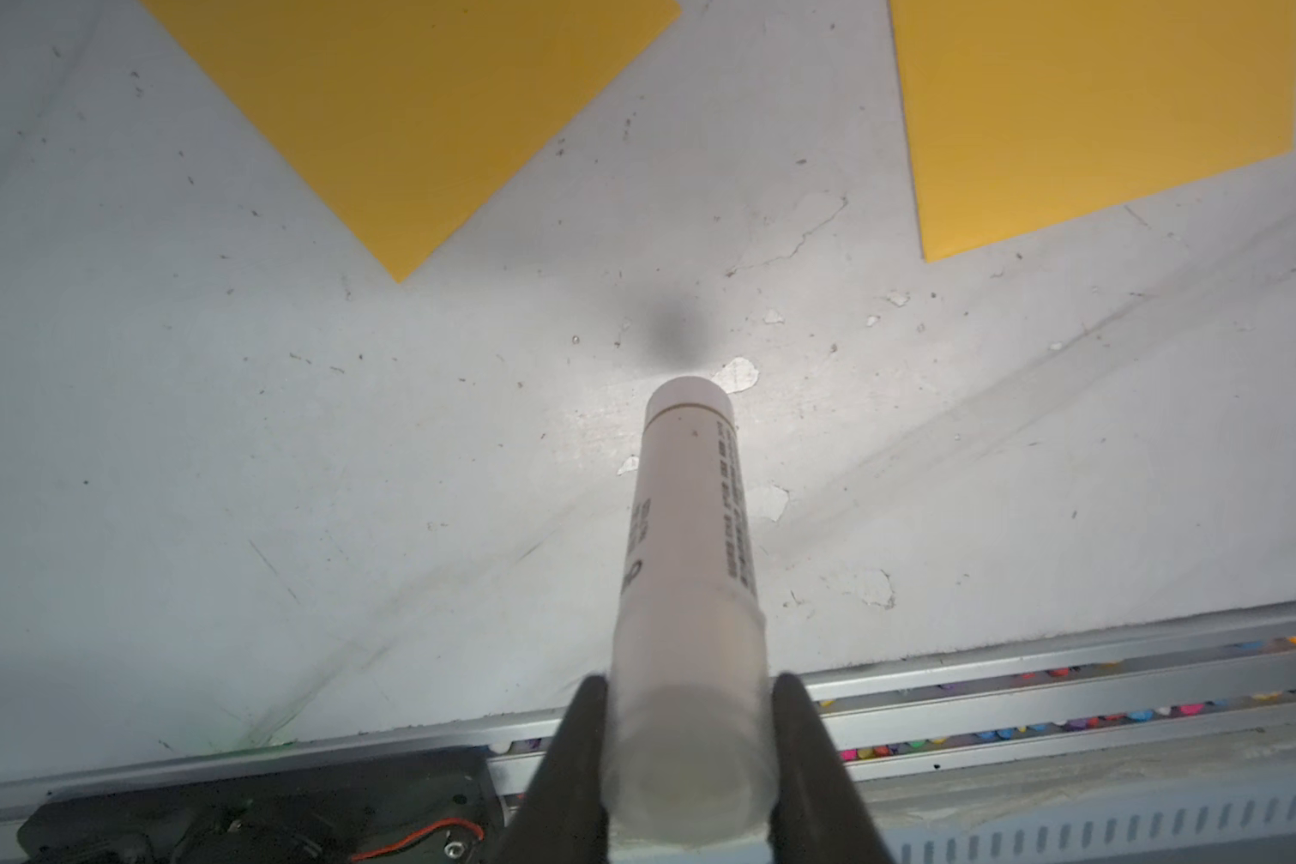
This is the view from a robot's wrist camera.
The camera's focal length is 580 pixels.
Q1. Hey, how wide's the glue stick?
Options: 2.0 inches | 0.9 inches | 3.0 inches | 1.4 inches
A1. 0.9 inches

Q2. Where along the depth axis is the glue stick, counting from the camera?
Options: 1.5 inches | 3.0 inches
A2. 3.0 inches

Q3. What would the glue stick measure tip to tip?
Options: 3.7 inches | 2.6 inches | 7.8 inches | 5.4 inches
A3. 3.7 inches

